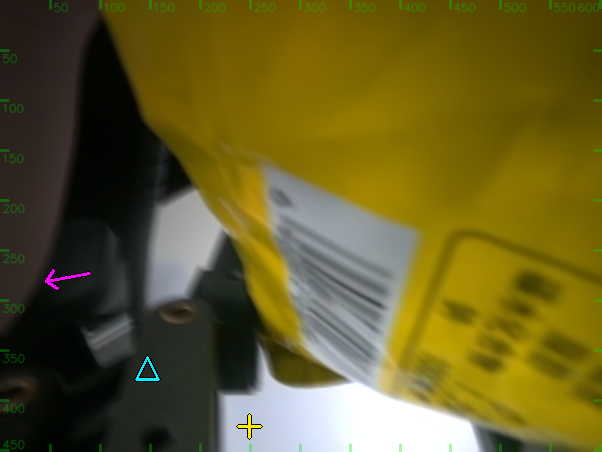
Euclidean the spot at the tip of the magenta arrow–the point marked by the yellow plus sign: 14.9 cm
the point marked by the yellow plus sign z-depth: 22.0 cm
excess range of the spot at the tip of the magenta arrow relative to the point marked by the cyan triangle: 17.6 cm
